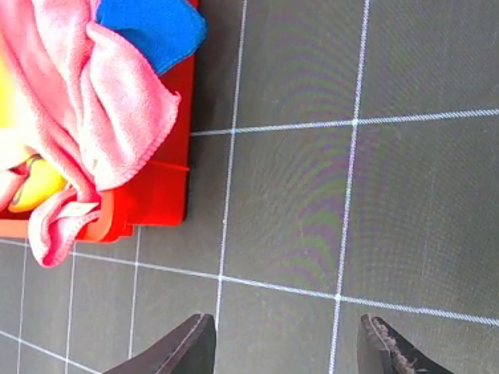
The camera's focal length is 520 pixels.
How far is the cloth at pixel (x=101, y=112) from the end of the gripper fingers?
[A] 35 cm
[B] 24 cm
B
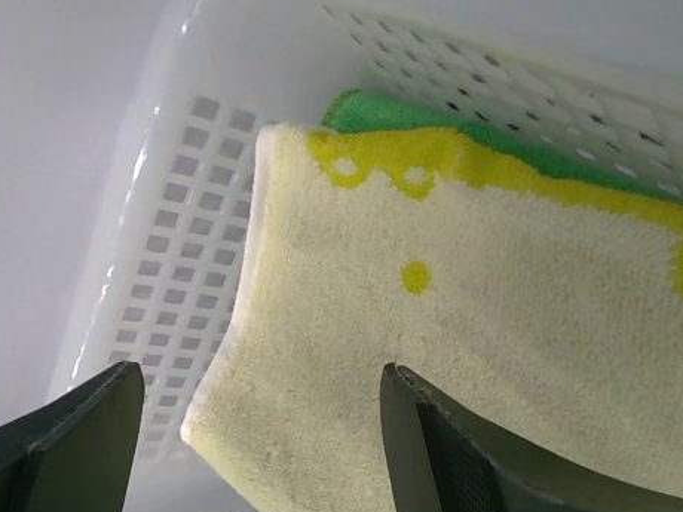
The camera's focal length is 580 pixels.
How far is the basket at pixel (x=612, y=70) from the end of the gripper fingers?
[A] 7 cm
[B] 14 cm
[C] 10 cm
C
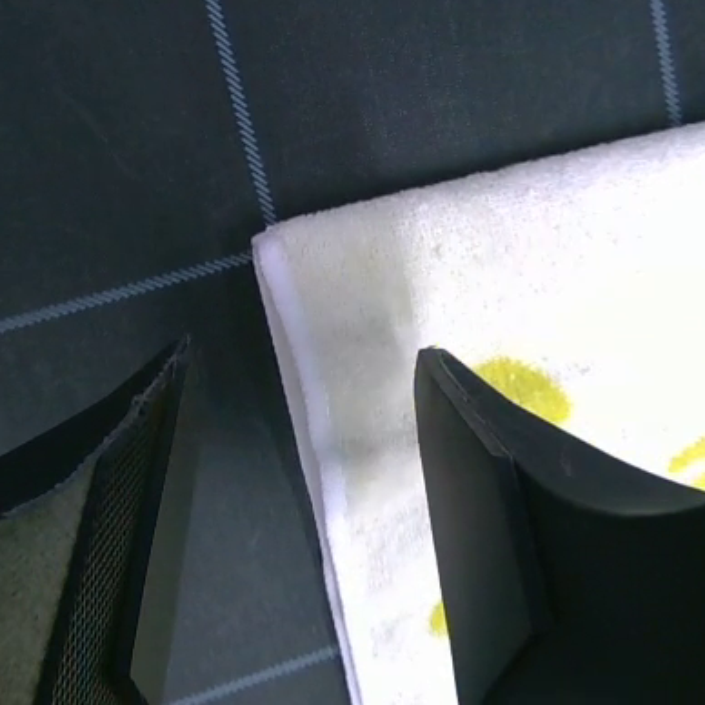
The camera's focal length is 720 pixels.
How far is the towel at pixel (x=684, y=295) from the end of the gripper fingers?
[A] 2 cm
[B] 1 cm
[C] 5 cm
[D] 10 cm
D
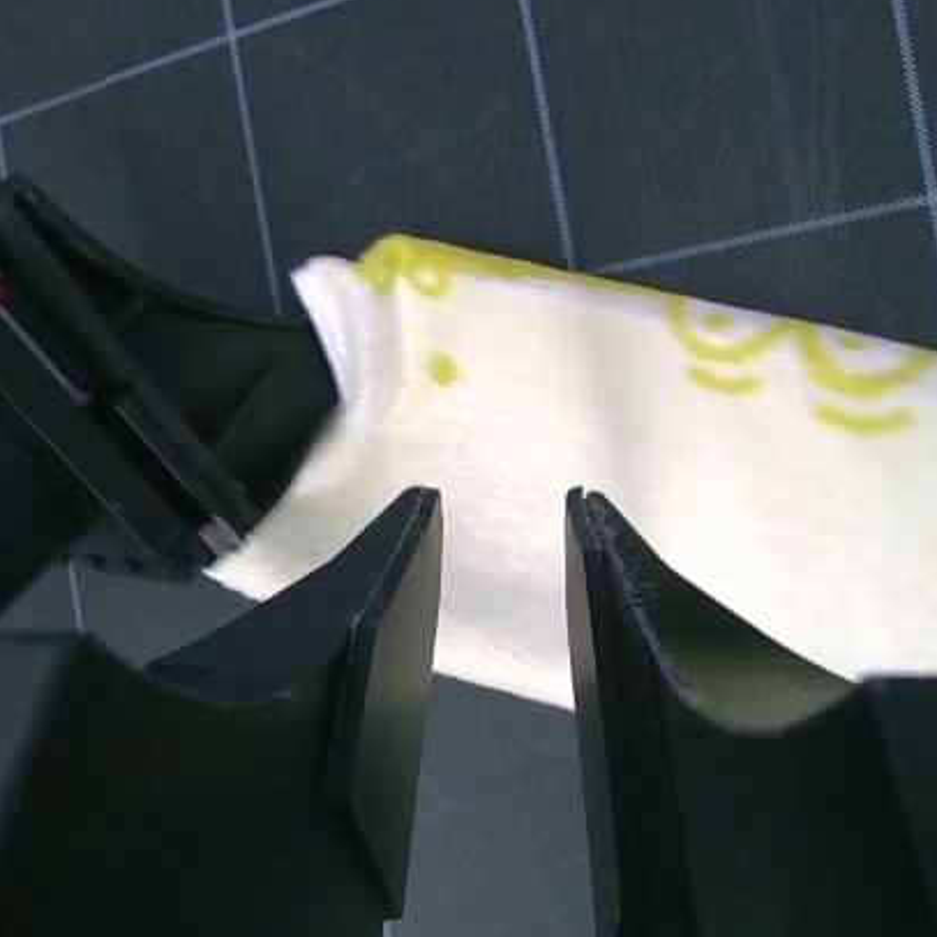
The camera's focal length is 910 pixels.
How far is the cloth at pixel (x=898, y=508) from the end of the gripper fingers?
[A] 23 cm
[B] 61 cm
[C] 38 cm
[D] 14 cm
D
